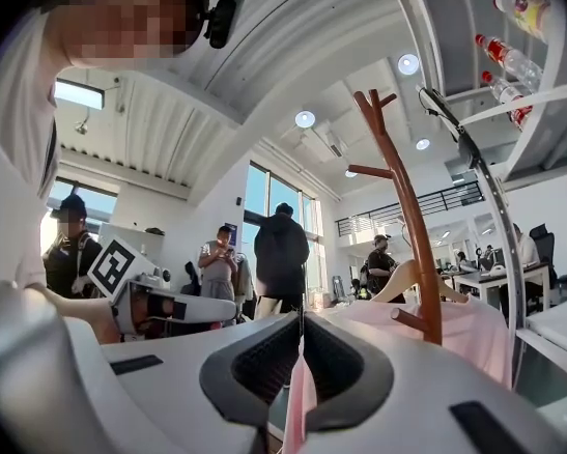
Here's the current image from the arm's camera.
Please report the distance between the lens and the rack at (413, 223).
18.1 cm
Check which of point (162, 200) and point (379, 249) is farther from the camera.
point (162, 200)
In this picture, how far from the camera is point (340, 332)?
6.9 cm
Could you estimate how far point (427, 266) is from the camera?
15.9 cm
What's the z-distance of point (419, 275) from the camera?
16.9 cm
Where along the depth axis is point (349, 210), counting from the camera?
605.5 cm
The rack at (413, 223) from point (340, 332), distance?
20.3 cm
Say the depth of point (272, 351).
7.3 cm
